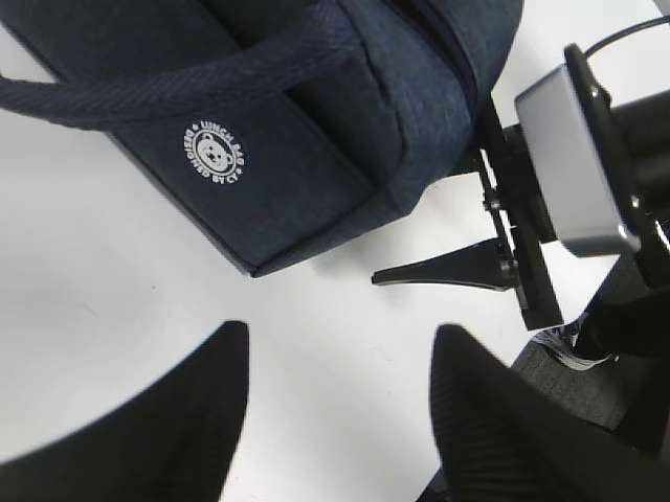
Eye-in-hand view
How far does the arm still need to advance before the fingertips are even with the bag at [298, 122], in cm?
About 11.0 cm, forward only.

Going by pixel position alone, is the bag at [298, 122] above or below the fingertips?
In the 2D image, the bag at [298, 122] is above the fingertips.

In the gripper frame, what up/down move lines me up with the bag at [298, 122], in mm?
For the arm to point straight at the bag at [298, 122], its up/down shift in the gripper frame is 40 mm up.

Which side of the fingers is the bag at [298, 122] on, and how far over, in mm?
18 mm to the left to line up with the bag at [298, 122].

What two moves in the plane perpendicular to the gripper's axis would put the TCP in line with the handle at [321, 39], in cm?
To line the gripper up with the handle at [321, 39] in its own frame, it should move 0.6 cm to the left and 7.2 cm up.

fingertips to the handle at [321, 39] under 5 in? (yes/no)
Yes

